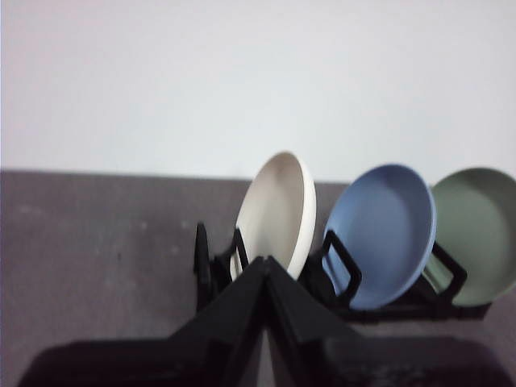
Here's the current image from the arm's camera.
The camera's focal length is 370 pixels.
Before grasping the blue plate at (x=385, y=235), does the gripper need to go left? Reply YES or NO.
NO

Report the distance the blue plate at (x=385, y=235) lies ahead of the fingertips along the gripper's heading.
Along the tool axis, the blue plate at (x=385, y=235) sits beyond the tool tip by 33.3 cm.

